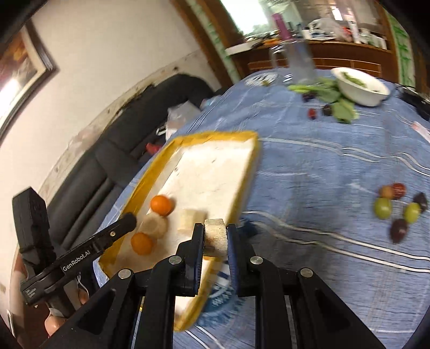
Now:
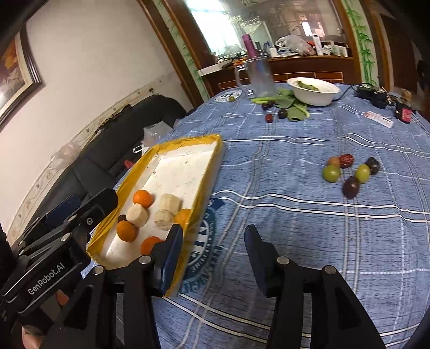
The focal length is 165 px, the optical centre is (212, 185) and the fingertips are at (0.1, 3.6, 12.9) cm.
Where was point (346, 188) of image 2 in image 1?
[394, 232]
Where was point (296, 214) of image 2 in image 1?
[337, 256]
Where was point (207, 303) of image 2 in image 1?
[225, 343]
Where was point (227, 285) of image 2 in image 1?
[248, 333]
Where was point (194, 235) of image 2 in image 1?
[219, 264]
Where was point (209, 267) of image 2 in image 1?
[232, 309]
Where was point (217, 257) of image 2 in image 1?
[242, 303]
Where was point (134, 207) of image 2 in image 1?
[151, 216]
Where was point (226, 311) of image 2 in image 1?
out of view
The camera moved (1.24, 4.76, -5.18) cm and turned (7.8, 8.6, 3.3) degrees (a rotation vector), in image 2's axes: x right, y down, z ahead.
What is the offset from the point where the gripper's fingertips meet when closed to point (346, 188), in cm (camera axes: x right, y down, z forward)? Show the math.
Match in image 1: (394, 232)
Lens distortion: too large to triangulate
Estimated depth ≈ 15.6 cm
Right of the camera ≈ 16.8 cm
Down from the camera ≈ 0.4 cm
Offset = (right, down, depth) − fingertips = (16.8, 0.4, 15.6) − (0.1, 3.6, 12.9) = (16.7, -3.2, 2.7) cm
Between the fingers? no
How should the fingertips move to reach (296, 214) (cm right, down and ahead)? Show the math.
Match in image 1: (337, 256)
Lens distortion: too large to triangulate
Estimated depth ≈ 18.0 cm
Right of the camera ≈ 10.1 cm
Down from the camera ≈ 3.5 cm
Offset = (right, down, depth) − fingertips = (10.1, 3.5, 18.0) − (0.1, 3.6, 12.9) = (10.0, -0.1, 5.1) cm
Between the fingers? no
